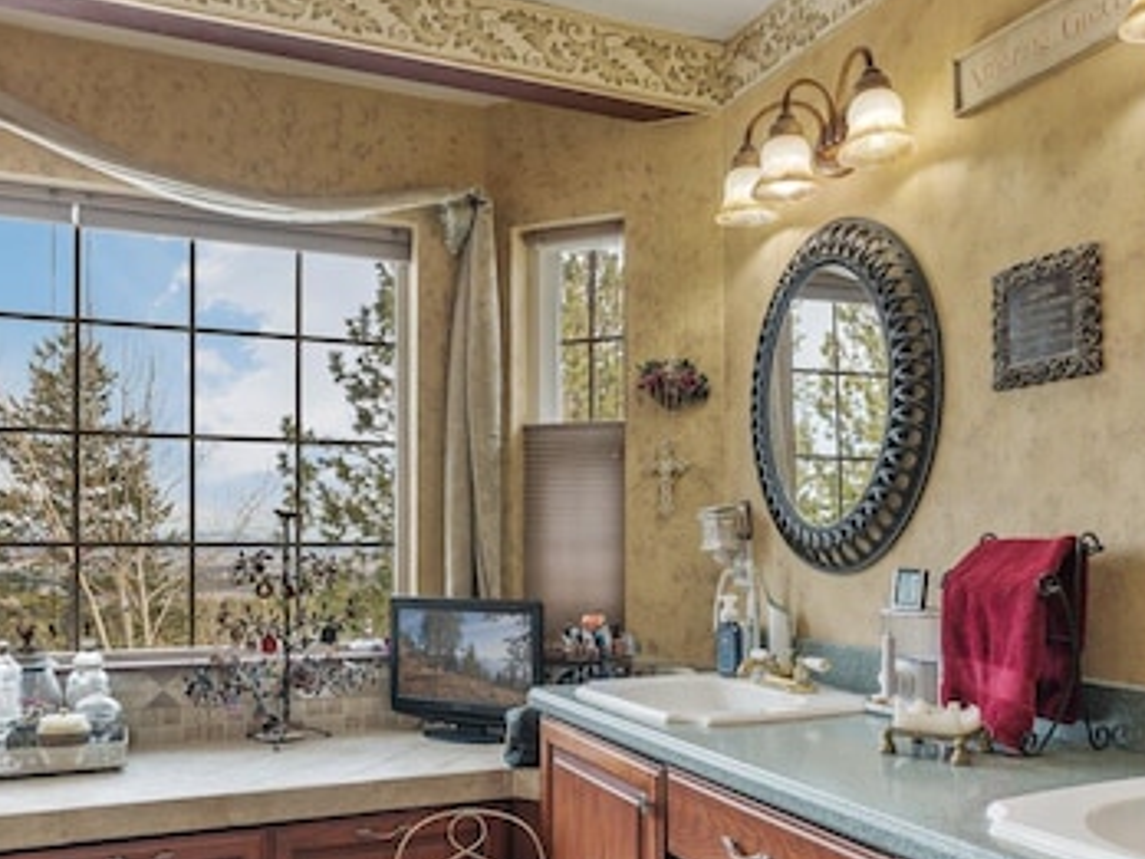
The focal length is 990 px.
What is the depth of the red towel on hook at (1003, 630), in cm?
180.0
